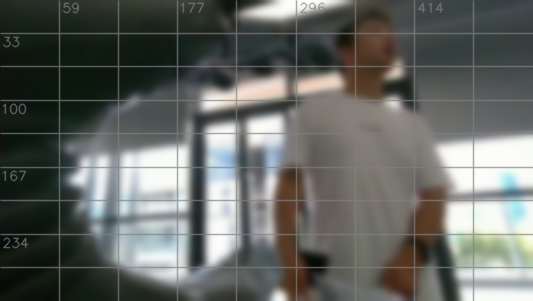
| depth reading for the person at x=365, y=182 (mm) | 723 |
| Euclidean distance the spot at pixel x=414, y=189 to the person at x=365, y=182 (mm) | 164 |
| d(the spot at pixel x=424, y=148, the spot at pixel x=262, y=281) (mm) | 739 |
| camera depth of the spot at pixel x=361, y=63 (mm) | 841 |
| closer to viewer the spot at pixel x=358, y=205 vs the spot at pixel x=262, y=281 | spot at pixel x=262, y=281 |
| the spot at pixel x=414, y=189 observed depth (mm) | 768 |
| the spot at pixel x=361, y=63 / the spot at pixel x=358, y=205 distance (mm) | 441 |
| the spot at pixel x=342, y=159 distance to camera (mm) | 742 |
